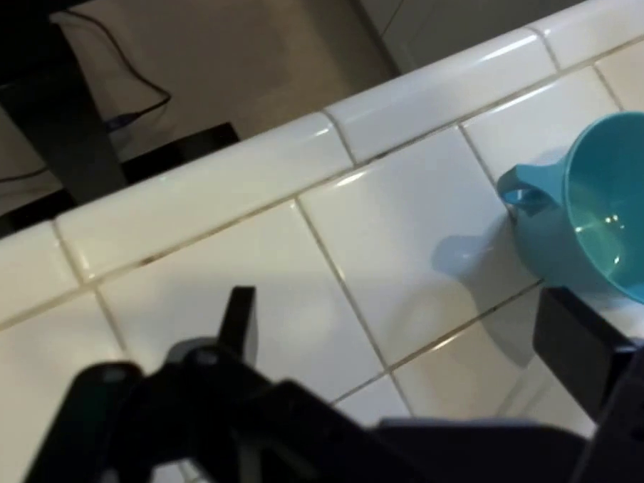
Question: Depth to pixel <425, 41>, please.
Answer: 109.1 cm.

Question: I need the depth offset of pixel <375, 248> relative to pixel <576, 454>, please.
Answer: 20.0 cm.

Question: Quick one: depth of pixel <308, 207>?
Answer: 28.2 cm.

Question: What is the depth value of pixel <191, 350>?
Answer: 11.6 cm.

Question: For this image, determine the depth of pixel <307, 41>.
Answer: 120.6 cm.

